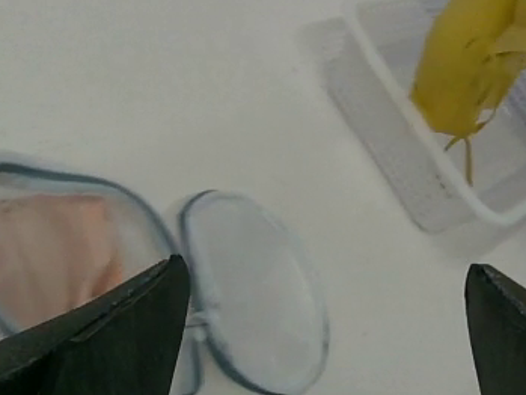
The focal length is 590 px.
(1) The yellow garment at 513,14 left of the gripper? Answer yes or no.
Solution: No
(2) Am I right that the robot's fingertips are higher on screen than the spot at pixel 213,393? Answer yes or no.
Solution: Yes
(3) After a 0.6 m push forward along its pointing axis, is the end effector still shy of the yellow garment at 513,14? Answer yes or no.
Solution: No
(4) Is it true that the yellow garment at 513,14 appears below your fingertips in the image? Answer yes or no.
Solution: No
